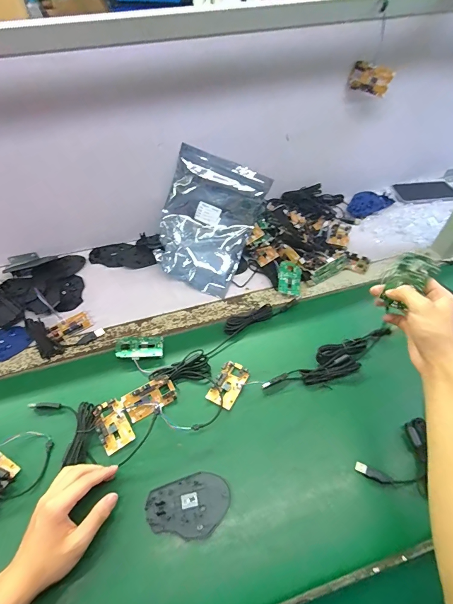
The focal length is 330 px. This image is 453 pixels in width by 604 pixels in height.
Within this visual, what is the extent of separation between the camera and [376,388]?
21.30 inches

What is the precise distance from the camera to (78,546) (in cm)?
38.4

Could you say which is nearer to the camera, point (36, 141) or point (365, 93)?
point (36, 141)

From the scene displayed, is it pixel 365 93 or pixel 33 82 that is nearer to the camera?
pixel 33 82

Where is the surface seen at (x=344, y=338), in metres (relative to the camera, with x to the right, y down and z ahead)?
(0.215, 0.066, 0.601)

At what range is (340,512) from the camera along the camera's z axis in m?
0.43

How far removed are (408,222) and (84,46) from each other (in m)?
0.77

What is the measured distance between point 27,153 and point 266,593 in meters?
0.80

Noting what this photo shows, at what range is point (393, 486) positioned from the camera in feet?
1.47

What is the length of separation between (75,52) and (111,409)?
55.3cm

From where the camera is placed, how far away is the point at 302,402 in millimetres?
531

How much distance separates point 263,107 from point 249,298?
377 mm

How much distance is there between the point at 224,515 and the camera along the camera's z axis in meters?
0.44

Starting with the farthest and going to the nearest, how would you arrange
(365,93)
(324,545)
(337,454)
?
(365,93) → (337,454) → (324,545)

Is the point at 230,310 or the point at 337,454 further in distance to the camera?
the point at 230,310

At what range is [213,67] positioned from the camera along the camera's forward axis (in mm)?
574

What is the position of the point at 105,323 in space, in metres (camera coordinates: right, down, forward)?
(-0.229, 0.041, 0.629)

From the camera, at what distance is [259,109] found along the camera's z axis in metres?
0.65

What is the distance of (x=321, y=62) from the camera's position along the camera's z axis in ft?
2.01

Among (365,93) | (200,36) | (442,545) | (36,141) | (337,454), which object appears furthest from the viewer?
(365,93)

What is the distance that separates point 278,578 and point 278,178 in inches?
28.83

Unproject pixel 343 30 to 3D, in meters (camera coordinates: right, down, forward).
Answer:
(0.208, -0.481, 0.587)

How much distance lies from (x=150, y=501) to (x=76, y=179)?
24.80 inches
